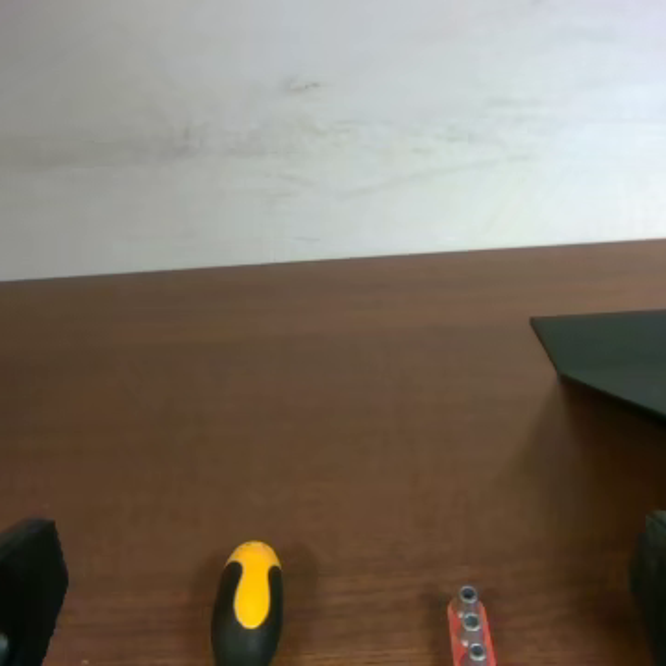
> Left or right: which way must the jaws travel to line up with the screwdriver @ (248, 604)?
From what I can see, left.
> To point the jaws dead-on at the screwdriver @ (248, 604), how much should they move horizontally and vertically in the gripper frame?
Move the gripper 0.041 m to the left and 0.136 m down.
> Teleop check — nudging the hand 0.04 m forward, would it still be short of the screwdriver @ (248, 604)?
Yes.
